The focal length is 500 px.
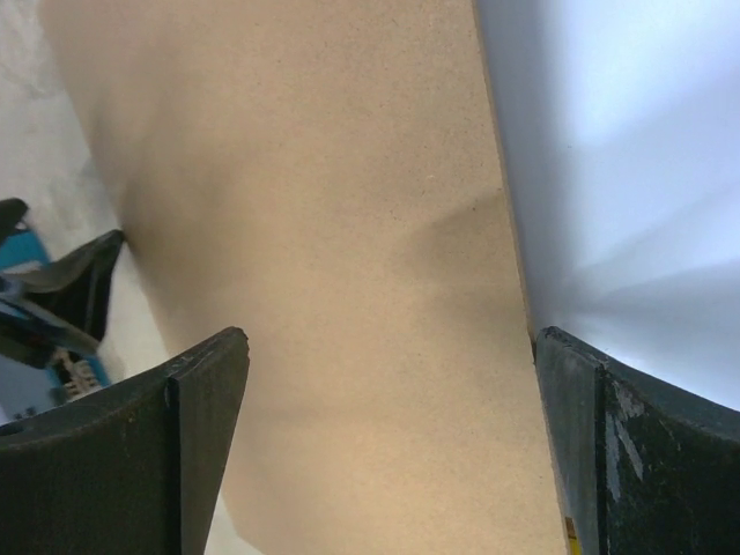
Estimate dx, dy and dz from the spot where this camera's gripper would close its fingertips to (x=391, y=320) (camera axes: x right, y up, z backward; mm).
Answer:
(2, 0, -53)

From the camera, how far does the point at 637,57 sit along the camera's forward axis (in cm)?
12.7

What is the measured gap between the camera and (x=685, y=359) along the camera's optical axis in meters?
0.143

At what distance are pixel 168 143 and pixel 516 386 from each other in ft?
0.711

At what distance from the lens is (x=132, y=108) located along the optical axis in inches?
11.26

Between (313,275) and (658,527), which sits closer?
(658,527)

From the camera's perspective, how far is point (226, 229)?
262mm

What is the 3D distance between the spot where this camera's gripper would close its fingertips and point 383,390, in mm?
78

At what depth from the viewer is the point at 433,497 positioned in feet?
0.725

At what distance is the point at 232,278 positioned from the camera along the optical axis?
27.4 centimetres

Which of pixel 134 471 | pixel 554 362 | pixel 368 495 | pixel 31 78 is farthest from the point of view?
pixel 31 78

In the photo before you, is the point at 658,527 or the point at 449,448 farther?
the point at 449,448

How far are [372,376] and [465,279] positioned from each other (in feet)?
0.242

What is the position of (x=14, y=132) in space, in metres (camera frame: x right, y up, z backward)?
(-0.289, 0.118, -0.423)

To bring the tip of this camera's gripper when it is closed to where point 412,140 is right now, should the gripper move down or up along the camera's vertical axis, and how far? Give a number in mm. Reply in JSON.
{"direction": "up", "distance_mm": 63}

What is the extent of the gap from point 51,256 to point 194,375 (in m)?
0.442

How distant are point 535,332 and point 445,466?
7.5 cm

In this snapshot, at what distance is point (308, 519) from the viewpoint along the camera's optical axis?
31.3 cm

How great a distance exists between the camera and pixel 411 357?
0.202 m

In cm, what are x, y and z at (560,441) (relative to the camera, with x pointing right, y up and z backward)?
(4.9, -4.2, -12.6)

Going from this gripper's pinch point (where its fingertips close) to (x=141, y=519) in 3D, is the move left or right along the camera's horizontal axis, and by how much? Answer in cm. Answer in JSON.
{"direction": "left", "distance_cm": 4.7}

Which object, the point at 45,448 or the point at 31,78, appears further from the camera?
the point at 31,78

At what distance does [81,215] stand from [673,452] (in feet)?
1.391

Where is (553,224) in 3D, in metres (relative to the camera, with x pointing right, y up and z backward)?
(0.058, 0.017, -0.157)

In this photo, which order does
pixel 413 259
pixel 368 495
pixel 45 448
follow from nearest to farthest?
pixel 45 448, pixel 413 259, pixel 368 495

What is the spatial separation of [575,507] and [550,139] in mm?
102

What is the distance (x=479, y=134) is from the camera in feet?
0.497
